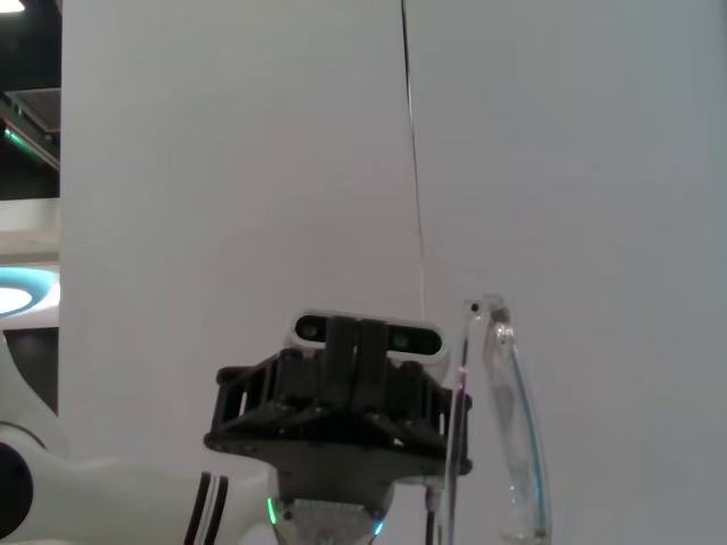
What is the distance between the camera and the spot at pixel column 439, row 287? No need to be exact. The camera is 744 millimetres from the spot at pixel column 439, row 287.
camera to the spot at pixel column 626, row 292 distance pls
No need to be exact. 750 millimetres or so.
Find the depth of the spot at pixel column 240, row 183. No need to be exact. I'd estimate 757 millimetres.
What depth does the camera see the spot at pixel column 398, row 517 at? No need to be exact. 701 millimetres from the camera.
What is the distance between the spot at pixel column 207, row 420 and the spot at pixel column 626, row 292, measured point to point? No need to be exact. It's about 466 millimetres.
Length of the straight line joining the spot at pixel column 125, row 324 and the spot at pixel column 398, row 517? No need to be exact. 346 millimetres
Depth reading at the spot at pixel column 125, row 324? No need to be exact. Maybe 727 millimetres.
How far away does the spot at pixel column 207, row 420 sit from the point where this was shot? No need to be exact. Depth: 711 millimetres.
